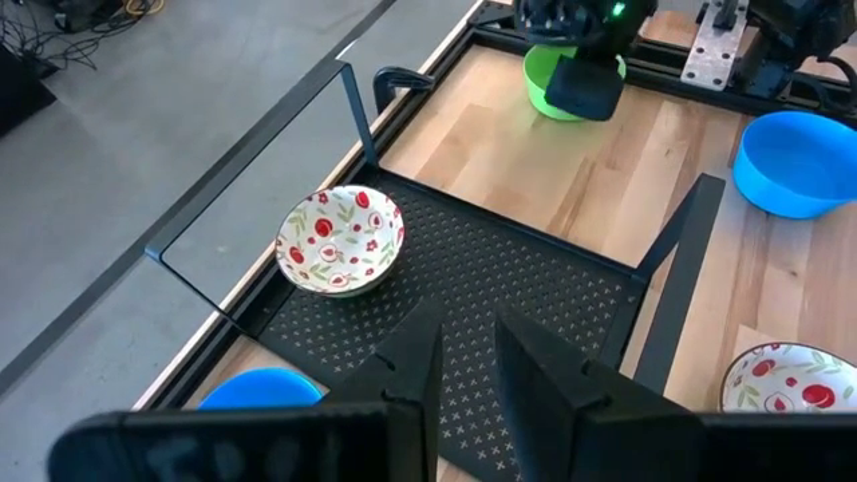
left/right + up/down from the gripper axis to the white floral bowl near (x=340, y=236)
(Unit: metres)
0.105 metres left / 0.088 metres down

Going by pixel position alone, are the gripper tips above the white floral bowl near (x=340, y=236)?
no

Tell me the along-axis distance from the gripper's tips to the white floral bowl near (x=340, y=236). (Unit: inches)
12.9 inches

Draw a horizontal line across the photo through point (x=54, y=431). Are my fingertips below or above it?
above

